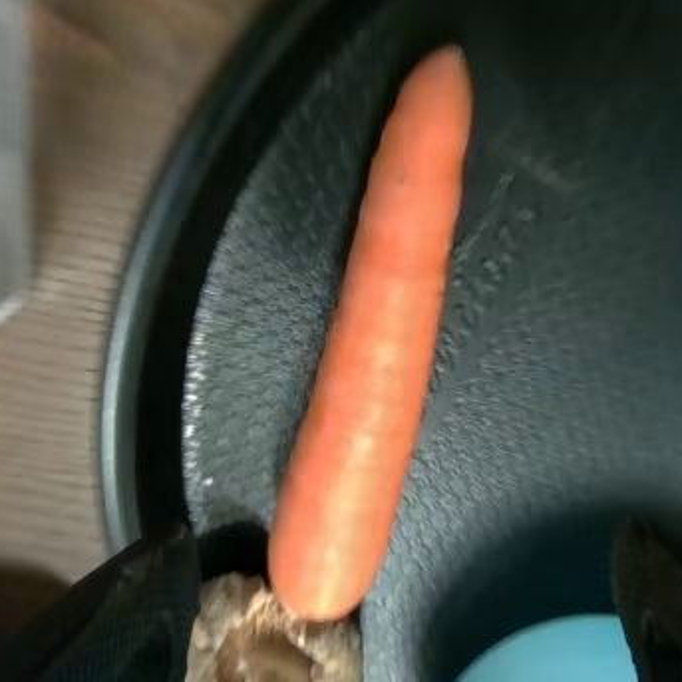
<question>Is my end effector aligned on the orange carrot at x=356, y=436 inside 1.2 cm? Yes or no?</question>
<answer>No</answer>
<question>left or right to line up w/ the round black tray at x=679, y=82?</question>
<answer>Right</answer>
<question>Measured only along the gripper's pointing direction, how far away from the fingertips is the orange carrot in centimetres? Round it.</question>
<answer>Approx. 6 cm</answer>
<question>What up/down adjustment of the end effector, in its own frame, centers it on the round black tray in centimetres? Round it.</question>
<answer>6 cm up</answer>
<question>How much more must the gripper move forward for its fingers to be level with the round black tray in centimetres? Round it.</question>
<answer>Approx. 10 cm</answer>
